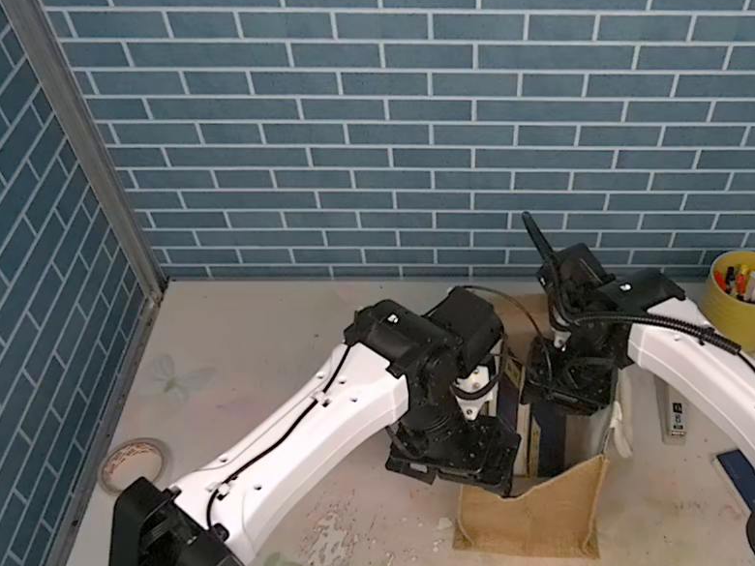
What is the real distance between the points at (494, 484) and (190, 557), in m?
0.315
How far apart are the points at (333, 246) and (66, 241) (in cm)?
40.1
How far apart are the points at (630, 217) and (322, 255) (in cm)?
52.4
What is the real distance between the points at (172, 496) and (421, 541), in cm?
51.5
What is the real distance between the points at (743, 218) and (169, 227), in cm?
94.8
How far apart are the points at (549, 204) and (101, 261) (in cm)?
70.7
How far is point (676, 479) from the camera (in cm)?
100.2
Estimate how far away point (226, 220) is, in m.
1.175
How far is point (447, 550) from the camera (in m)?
0.927
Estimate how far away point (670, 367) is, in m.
0.636
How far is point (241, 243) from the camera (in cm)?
121.8
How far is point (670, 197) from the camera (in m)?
1.135
